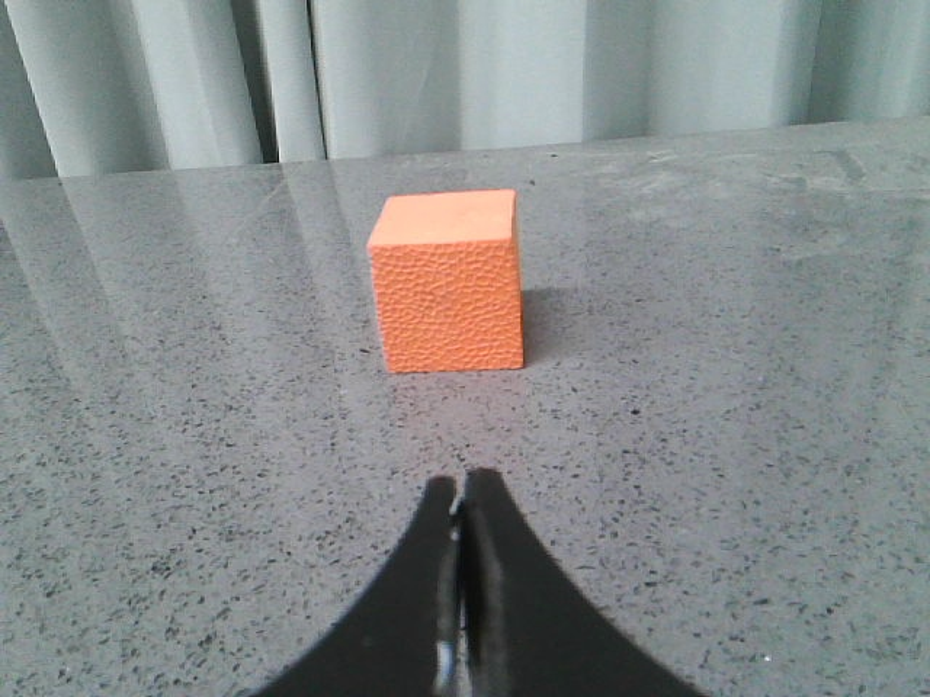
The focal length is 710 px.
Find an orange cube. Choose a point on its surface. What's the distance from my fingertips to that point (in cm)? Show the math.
Where the fingertips would meet: at (478, 527), depth ≈ 11.7 cm
Orange cube: at (443, 253), depth ≈ 27.8 cm
Forward = object depth - fingertip depth = 27.8 - 11.7 = 16.1 cm
Right of the fingertips ≈ -0.9 cm
Down from the fingertips ≈ -6.2 cm
Straight-line distance = √(forward² + right² + down²) = √(16.1² + (-0.9)² + (-6.2)²) = 17.3 cm
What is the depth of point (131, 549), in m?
0.23
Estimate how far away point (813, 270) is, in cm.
36.4
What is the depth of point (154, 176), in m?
0.64
